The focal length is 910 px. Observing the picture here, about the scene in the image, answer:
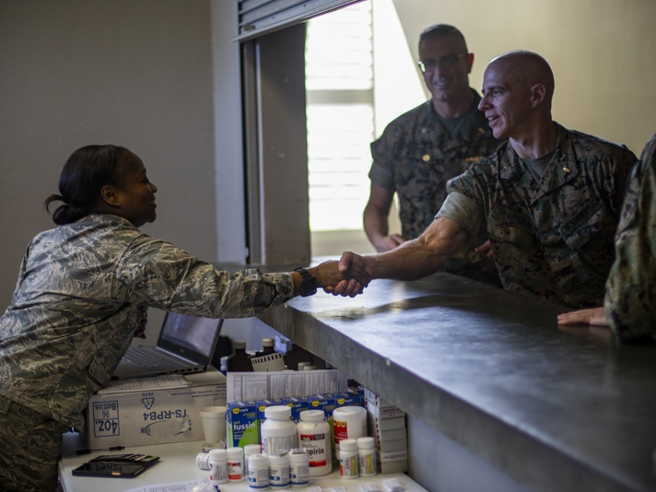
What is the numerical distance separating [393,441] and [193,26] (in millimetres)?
2889

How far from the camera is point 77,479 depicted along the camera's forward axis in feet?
7.72

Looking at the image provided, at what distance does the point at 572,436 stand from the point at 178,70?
359 cm

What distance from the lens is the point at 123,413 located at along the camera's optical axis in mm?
2619

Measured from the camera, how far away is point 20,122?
434 centimetres

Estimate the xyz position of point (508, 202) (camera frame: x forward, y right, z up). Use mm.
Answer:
(3009, 599, 146)

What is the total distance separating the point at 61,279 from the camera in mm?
2607

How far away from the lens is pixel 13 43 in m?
4.30

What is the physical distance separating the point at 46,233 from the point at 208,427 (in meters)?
0.77

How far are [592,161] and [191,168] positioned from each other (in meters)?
2.26

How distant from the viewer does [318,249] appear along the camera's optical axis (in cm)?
681

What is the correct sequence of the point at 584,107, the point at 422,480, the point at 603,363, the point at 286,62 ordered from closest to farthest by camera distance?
1. the point at 603,363
2. the point at 422,480
3. the point at 286,62
4. the point at 584,107

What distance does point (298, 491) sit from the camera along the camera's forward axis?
83.3 inches

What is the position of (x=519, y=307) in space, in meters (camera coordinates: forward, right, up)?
(2.52, 0.53, -0.17)

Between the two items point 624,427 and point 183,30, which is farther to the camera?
point 183,30

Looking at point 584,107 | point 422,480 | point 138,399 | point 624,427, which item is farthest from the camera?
point 584,107

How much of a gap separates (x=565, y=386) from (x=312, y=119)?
5351mm

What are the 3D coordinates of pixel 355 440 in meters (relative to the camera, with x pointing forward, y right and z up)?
(2.20, 0.07, -0.47)

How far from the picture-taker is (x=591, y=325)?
2116 mm

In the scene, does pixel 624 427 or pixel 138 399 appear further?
pixel 138 399

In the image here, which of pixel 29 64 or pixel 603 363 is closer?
pixel 603 363

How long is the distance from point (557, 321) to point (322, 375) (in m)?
0.66

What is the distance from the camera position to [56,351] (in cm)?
258
